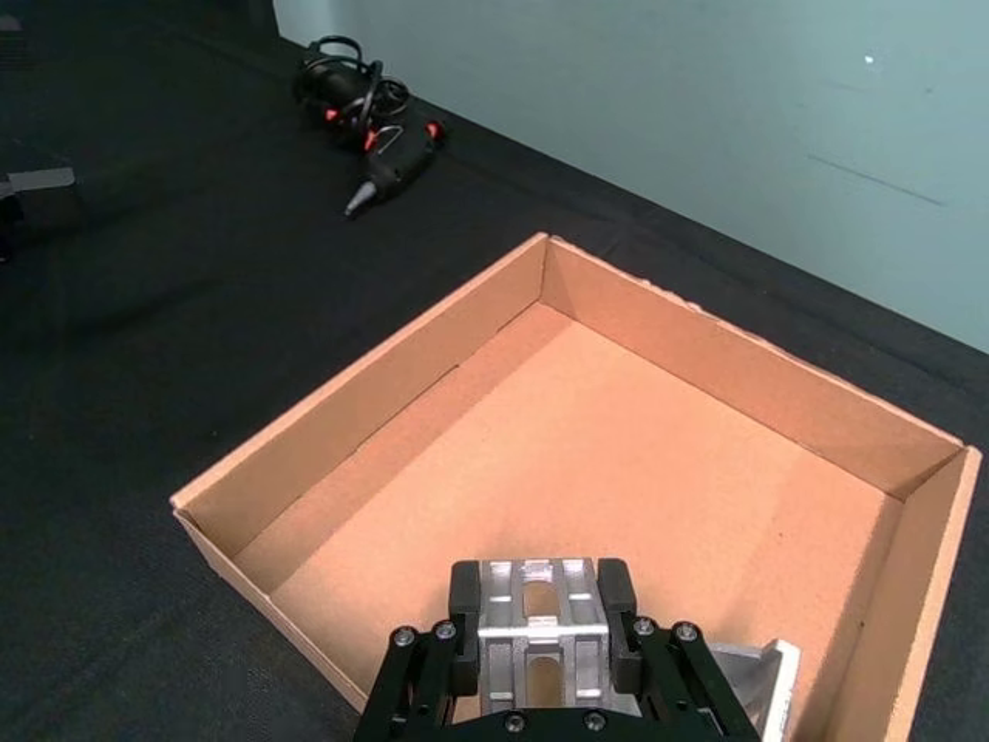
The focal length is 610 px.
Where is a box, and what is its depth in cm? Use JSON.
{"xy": [564, 410], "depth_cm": 27.1}
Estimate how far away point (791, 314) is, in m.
0.331
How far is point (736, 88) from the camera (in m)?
0.591
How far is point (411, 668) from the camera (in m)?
0.128
